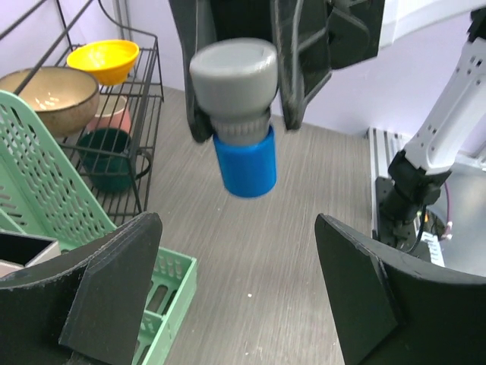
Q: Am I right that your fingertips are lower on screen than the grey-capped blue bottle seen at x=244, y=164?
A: yes
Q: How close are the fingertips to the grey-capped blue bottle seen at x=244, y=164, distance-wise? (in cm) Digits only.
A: 3.5
